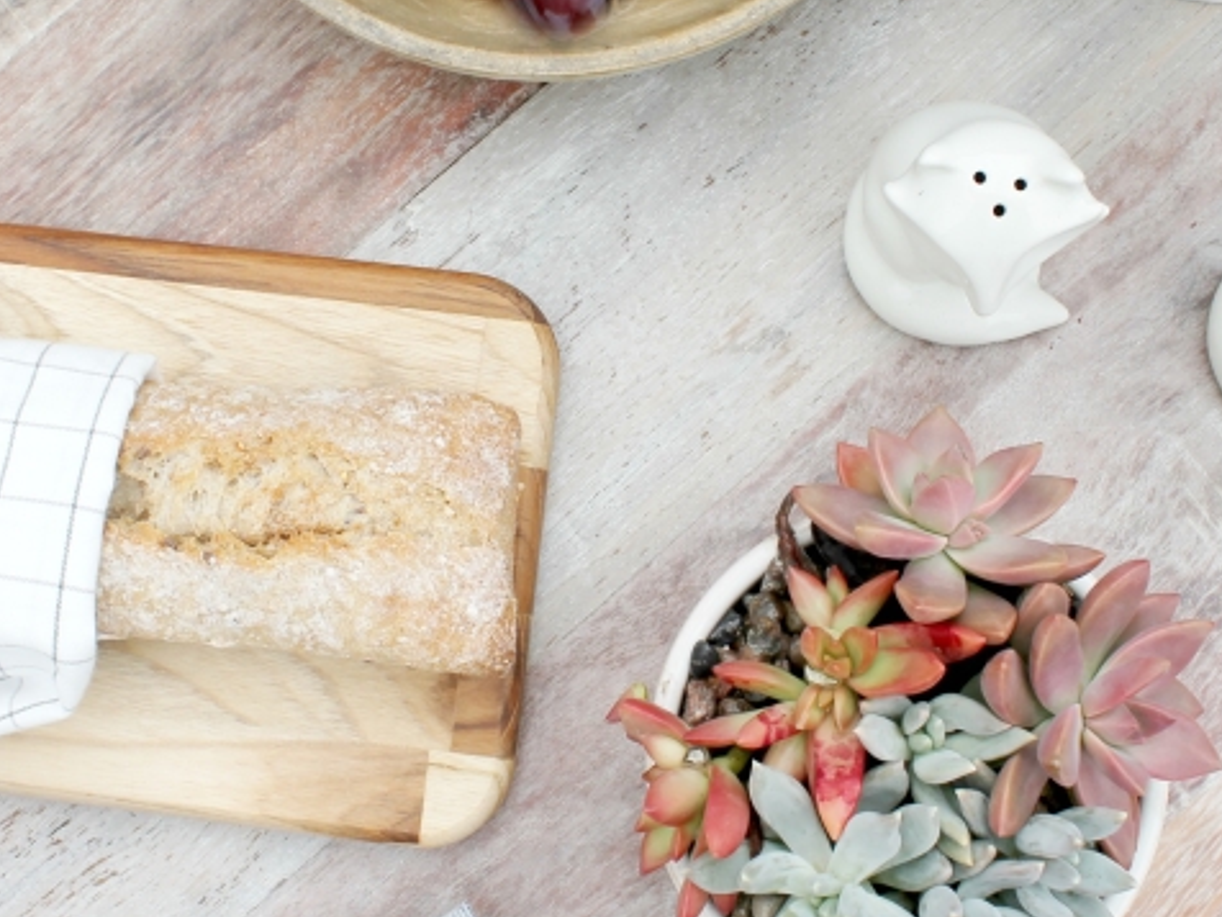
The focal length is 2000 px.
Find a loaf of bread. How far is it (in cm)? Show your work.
Position in the image: (319, 522)
Edge pixels: (114, 512), (512, 538)
Size in the image = √((512 - 114)² + (538 - 512)²) = 399 px
Actual size ≈ 12.1 cm
Depth = focal length × actual size / size in the image = 2000 × 12.1 / 399 = 60.7 cm
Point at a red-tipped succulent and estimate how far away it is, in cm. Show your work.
Position in the image: (946, 520)
Edge pixels: (807, 484), (1084, 574)
Size in the image = √((1084 - 807)² + (574 - 484)²) = 291 px
Actual size ≈ 7.4 cm
Depth = focal length × actual size / size in the image = 2000 × 7.4 / 291 = 50.9 cm
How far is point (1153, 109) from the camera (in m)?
0.668
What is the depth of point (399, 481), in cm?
60.4
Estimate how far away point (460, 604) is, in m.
0.600
